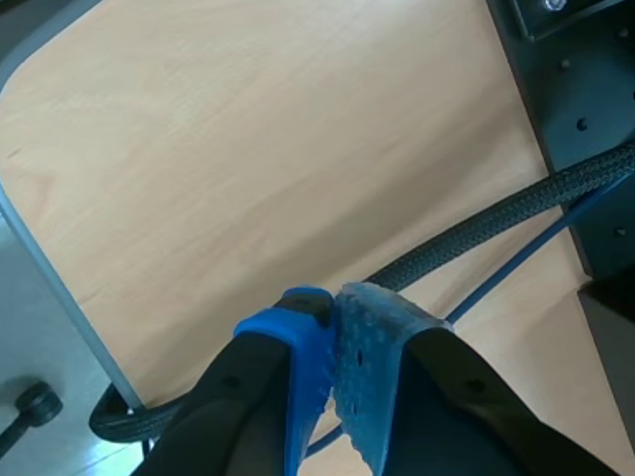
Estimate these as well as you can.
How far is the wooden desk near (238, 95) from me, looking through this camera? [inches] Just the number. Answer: 12
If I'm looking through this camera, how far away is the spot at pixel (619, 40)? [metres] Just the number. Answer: 0.32
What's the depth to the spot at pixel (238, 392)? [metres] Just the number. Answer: 0.09
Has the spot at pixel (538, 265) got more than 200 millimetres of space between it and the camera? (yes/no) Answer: yes
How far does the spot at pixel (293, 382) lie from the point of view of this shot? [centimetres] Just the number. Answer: 11
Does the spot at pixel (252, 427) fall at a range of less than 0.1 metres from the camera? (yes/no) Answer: yes
